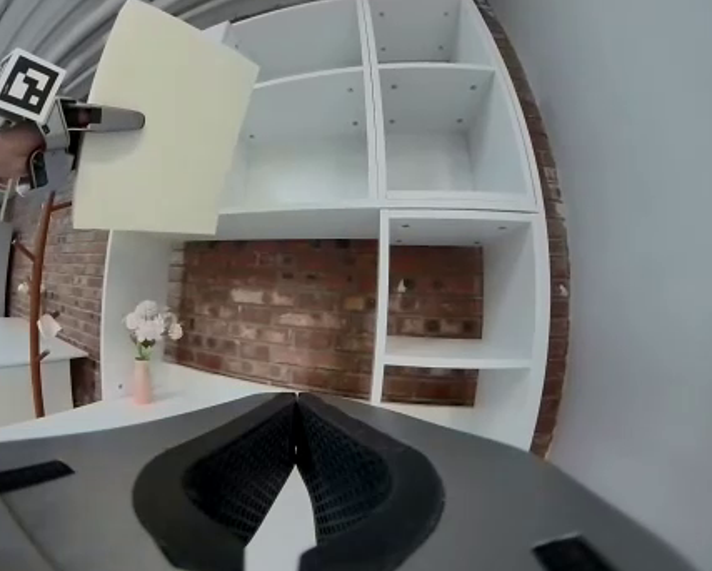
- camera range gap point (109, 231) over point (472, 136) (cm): 20.3
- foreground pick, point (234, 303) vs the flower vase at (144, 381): flower vase at (144, 381)
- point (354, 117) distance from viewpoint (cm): 60.2
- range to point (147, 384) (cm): 53.4
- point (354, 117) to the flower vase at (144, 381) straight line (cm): 93.5
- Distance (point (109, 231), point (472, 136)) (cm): 150.0
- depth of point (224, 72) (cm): 27.5
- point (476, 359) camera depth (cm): 41.1
